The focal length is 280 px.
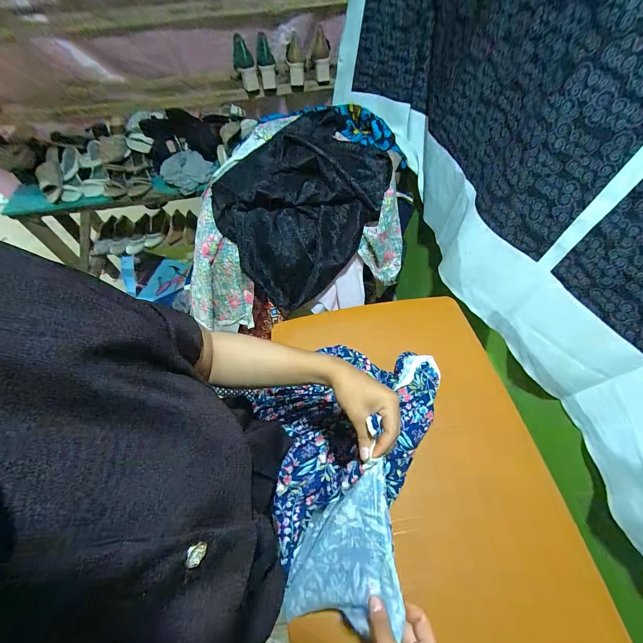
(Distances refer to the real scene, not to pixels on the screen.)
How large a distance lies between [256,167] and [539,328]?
79.2cm

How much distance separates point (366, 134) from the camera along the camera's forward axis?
0.807 m

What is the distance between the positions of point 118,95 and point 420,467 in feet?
4.676

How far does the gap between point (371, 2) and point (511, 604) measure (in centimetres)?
126.6

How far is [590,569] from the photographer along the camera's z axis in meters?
0.431

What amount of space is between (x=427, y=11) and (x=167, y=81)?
90.5cm

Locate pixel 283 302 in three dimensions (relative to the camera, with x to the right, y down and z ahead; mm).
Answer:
(-110, -55, 815)

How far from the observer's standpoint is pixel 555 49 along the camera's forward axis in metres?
0.452

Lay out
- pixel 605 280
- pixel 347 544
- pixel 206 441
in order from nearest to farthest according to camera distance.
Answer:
1. pixel 206 441
2. pixel 347 544
3. pixel 605 280

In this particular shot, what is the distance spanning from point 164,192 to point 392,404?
1180 mm

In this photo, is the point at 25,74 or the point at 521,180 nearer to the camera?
the point at 521,180

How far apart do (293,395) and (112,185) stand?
1.085m

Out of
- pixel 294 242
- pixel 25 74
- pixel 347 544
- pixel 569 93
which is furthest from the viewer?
pixel 25 74

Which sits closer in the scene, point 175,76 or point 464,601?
point 464,601

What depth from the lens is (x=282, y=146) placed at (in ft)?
2.401

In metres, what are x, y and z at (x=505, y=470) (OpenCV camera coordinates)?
(0.347, 0.280, 0.528)

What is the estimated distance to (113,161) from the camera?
1.057m

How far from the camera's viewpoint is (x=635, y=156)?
15.19 inches

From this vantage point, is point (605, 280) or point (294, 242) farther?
point (294, 242)

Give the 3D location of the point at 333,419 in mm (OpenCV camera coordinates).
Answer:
(23, 188, 534)

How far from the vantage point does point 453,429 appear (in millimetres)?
578

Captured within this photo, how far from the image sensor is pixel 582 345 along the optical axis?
553mm

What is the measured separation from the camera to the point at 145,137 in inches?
41.99
